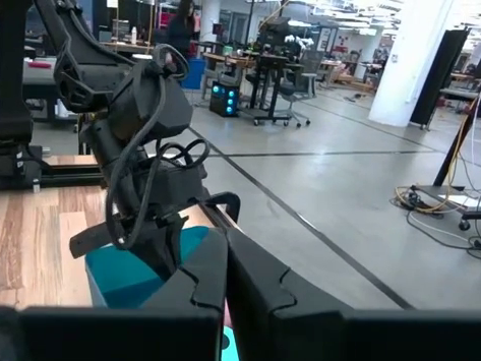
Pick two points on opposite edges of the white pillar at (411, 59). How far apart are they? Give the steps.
Physical size ≈ 57.8 cm
Endpoints: (391, 53), (430, 66)
Size in pixels = sqrt((430 - 391)^2 + (66 - 53)^2) = 41 px
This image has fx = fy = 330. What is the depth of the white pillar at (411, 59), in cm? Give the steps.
Distance = focal length * physical size / size in pixels = 330 * 57.8 / 41 = 465.2 cm
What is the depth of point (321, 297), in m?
0.06
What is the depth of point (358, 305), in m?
1.67
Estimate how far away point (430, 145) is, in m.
4.81
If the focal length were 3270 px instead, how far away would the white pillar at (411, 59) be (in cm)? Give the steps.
Distance = focal length * physical size / size in pixels = 3270 * 57.8 / 41 = 4609.9 cm
